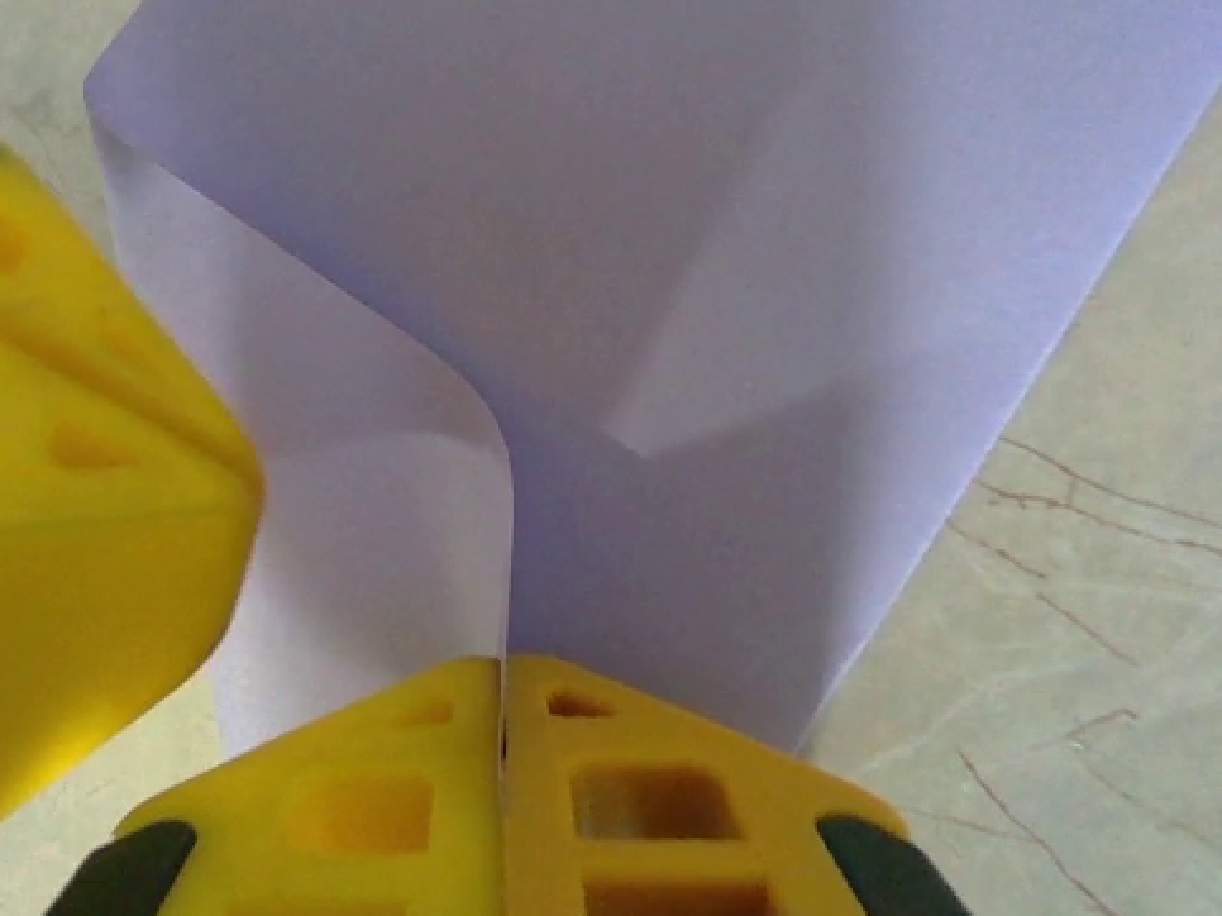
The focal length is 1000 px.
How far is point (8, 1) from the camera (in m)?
0.123
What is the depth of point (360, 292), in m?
0.101
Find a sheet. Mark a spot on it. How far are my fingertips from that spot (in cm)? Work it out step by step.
Where the fingertips would meet: at (503, 715), depth ≈ 9.3 cm
Sheet: at (702, 110), depth ≈ 8.6 cm
Ahead = object depth - fingertip depth = 8.6 - 9.3 = -0.7 cm
Right of the fingertips ≈ 1.7 cm
Down from the fingertips ≈ -5.5 cm
Distance = √(ahead² + right² + down²) = √((-0.7)² + 1.7² + (-5.5)²) = 5.8 cm
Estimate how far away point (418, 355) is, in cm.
9.8
